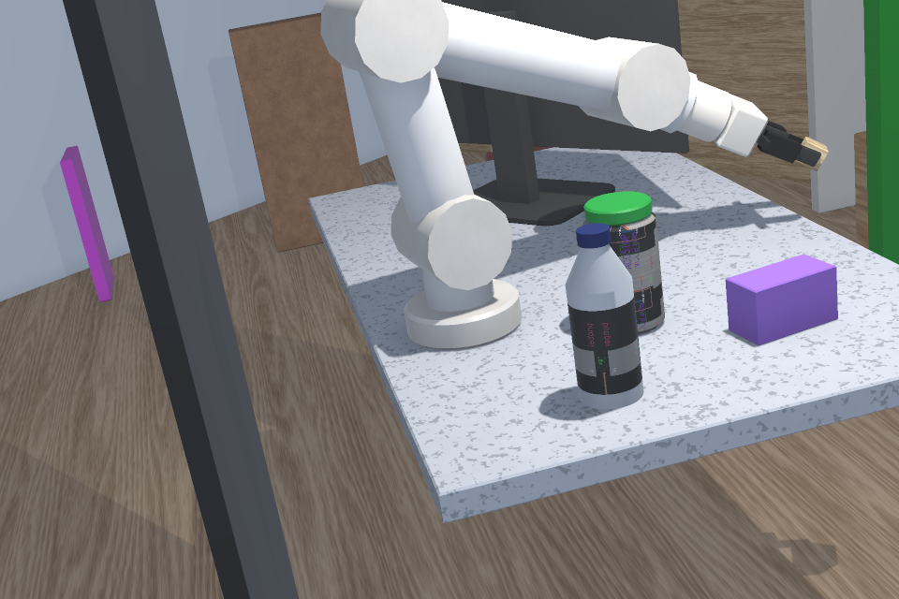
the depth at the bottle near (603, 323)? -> Looks like 100.3 centimetres.
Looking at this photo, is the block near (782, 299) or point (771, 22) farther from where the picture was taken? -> Looks like point (771, 22).
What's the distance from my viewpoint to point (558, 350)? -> Roughly 117.0 centimetres from the viewpoint.
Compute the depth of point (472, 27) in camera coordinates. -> Somewhere near 115.2 centimetres.
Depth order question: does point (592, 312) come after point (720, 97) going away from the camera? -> no
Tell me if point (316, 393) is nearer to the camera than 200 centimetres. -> no
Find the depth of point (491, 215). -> That's 118.1 centimetres.
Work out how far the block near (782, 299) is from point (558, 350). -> 22.8 centimetres or so.
